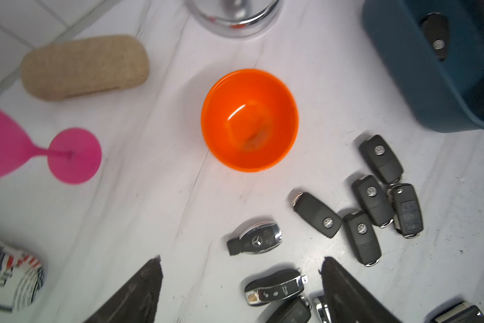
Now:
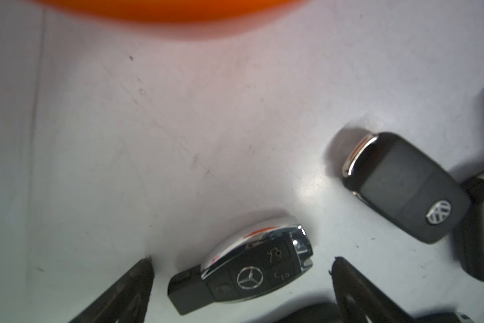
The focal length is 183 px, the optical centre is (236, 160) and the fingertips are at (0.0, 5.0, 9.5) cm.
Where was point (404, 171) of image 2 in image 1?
[311, 205]
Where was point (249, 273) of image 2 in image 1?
[256, 238]
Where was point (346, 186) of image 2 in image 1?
[293, 210]
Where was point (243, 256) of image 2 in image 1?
[255, 231]
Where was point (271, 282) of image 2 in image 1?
[264, 245]
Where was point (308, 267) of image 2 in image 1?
[280, 242]
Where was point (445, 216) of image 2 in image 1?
[331, 224]
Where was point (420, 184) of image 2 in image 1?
[318, 210]
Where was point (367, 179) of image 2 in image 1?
[299, 206]
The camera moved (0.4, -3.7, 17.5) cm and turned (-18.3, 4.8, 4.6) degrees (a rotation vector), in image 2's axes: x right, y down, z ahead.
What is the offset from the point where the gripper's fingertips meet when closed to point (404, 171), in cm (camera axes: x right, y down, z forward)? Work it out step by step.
In image 1: (311, 205)
Lens distortion: small
Corrected for the turn = (311, 205) rotated by (18.3, -4.8, -4.6) degrees = (293, 140)
Disparity in x = 293 − 404 = -111 px
Pixels from centre = 293 − 236 = 57 px
Depth = (focal length × move right − pixels from centre × move ahead) ÷ disparity = (183 × 0.4 − 57 × 17.5) ÷ (-111) = (73.2 − 997.5) ÷ (-111) = -924.3 ÷ (-111) = 8.3 cm
Right of the camera = (x − centre x) × depth ÷ focal length = (404 − 236) × 8.3 ÷ 183 = 7.6 cm
Down from the camera = (y − centre y) × depth ÷ focal length = (171 − 160) × 8.3 ÷ 183 = 0.5 cm
Offset = (right, down, depth) − fingertips = (7.6, 0.5, 8.3) − (0.0, 5.0, 9.5) = (7.6, -4.5, -1.2) cm
Would the fingertips close on that exact spot? no
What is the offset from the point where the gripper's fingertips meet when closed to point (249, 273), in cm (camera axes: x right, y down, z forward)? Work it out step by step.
In image 1: (256, 238)
Lens distortion: small
Corrected for the turn = (256, 238) rotated by (18.3, -4.8, -4.6) degrees = (243, 174)
Disparity in y = 174 − 273 = -99 px
Pixels from centre = 174 − 160 = 14 px
Depth = (focal length × move down − pixels from centre × move ahead) ÷ disparity = (183 × (-3.7) − 14 × 17.5) ÷ (-99) = (-677.1 − 245) ÷ (-99) = -922.1 ÷ (-99) = 9.3 cm
Right of the camera ≈ 0.6 cm
Down from the camera ≈ 5.4 cm
Offset = (right, down, depth) − fingertips = (0.6, 5.4, 9.3) − (0.0, 5.0, 9.5) = (0.6, 0.4, -0.2) cm
Would the fingertips close on that exact spot? yes
